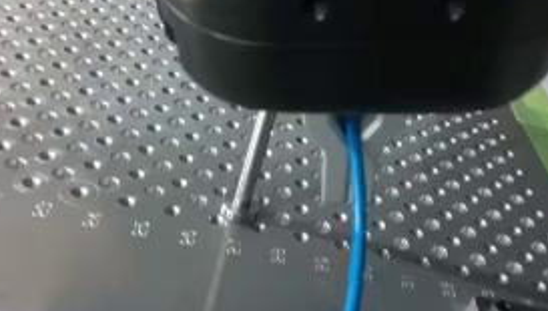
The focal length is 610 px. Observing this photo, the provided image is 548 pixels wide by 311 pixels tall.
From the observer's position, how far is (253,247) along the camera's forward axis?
267mm

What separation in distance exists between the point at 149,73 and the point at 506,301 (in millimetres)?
232

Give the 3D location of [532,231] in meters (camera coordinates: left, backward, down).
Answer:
(-0.141, -0.328, 0.042)

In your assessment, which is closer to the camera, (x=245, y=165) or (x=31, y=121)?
(x=245, y=165)

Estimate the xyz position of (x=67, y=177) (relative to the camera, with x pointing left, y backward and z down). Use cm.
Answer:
(9.1, -27.5, 1.0)

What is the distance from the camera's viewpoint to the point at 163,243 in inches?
10.09

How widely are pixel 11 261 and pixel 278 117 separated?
17.2 cm

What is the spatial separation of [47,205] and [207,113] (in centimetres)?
11.2

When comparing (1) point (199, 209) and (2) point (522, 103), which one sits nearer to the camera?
(1) point (199, 209)

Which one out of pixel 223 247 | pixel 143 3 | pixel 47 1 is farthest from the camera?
pixel 143 3

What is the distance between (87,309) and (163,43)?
217mm

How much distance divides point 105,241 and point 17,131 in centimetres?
8.2

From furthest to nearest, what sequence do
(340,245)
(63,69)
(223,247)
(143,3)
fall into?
(143,3) > (63,69) > (340,245) > (223,247)

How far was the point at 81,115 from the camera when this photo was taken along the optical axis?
314 mm

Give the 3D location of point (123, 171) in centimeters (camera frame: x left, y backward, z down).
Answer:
(7.0, -28.7, 0.7)

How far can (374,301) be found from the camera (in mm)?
258

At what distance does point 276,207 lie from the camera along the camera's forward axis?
0.292m

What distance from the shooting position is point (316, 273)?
10.35 inches

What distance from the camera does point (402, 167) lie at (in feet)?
1.144

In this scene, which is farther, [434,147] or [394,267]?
[434,147]

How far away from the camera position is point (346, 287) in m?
0.261

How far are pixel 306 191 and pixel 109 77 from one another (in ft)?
0.433

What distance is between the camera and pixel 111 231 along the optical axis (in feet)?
0.837
